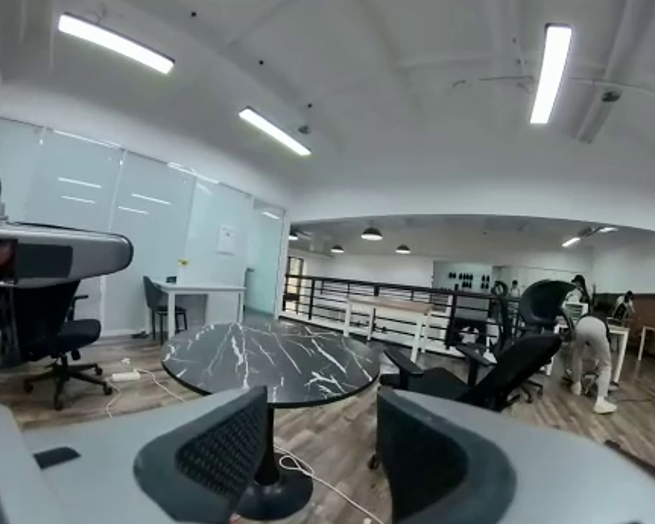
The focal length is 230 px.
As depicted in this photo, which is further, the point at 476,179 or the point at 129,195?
the point at 476,179

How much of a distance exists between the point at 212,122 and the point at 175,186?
124.9 cm

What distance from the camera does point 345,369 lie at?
2.171ft

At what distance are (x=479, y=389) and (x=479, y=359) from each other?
1.848ft

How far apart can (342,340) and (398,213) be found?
10.114ft

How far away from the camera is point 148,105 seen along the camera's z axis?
2347 millimetres

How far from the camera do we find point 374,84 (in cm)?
273.6

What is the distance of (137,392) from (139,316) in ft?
5.345

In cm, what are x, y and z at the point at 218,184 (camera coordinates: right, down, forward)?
(-174.4, -126.2, 340.7)

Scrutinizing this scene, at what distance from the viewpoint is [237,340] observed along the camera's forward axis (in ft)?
2.690

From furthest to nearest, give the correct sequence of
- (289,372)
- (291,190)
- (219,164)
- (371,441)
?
(291,190)
(219,164)
(371,441)
(289,372)

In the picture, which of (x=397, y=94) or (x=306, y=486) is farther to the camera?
(x=397, y=94)

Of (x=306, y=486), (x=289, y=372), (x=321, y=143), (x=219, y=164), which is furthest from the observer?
(x=321, y=143)

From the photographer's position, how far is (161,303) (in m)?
2.329

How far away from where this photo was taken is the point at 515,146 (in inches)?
107.37

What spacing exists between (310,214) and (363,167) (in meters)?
1.382

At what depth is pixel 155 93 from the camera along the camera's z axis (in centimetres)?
240.5

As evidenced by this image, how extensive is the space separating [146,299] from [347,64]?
385.4 cm

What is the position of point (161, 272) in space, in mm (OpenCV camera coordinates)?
(-2262, 118, 2734)

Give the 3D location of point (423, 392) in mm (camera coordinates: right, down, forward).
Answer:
(489, 655, 1010)

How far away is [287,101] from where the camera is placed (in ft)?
10.021

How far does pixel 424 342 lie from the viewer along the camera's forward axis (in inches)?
123.76

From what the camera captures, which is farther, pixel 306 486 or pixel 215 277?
pixel 215 277
